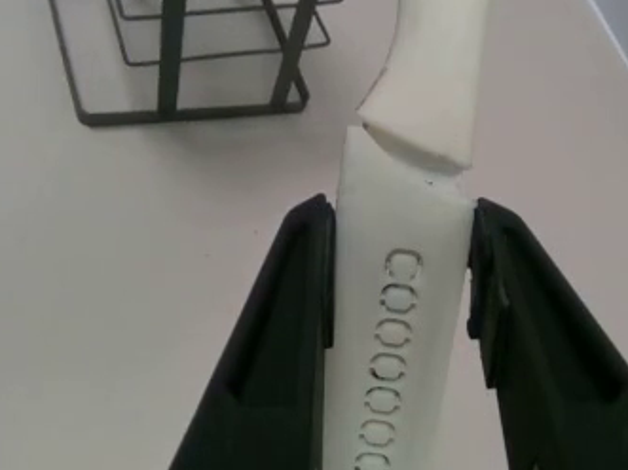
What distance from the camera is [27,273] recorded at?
0.325 m

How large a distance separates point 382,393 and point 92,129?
0.299 metres

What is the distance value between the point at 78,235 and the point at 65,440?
10.5cm

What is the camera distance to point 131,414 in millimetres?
308

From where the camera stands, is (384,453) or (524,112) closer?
(384,453)

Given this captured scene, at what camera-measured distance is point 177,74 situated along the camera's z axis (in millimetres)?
355

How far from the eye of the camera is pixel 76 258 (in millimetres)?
334

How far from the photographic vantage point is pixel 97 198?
1.154ft

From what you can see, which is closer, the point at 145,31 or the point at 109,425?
the point at 109,425

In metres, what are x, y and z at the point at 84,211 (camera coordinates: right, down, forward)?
(-0.125, -0.013, 0.347)

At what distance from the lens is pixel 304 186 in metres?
0.389

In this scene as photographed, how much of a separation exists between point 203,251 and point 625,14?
0.473 m

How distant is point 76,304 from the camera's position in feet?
1.065

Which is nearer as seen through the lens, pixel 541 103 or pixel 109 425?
pixel 109 425

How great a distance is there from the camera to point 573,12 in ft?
1.804

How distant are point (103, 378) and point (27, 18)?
0.756ft

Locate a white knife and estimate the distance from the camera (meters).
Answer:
(410, 275), 0.113 meters

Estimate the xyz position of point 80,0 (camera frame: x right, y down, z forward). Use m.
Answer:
(-0.149, -0.150, 0.405)
